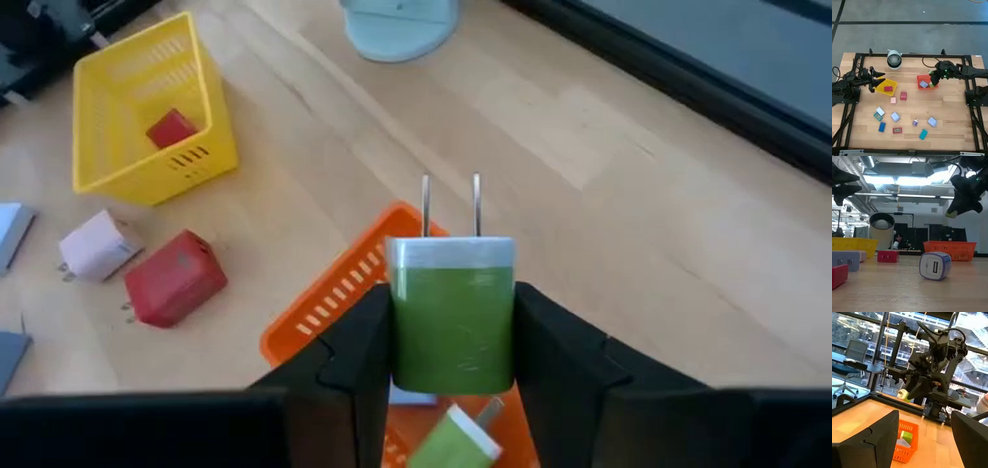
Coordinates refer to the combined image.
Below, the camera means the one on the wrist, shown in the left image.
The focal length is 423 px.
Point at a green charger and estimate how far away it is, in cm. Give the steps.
Location: (451, 306)
Opposite edges: (391, 284), (513, 284)
Span in the image = 513 − 391 = 122 px
Real span ≈ 2.6 cm
Depth = focal length × real span ÷ span in the image = 423 × 2.6 ÷ 122 = 9.0 cm
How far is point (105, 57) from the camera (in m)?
0.369
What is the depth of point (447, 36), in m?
0.366
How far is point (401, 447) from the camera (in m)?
0.238
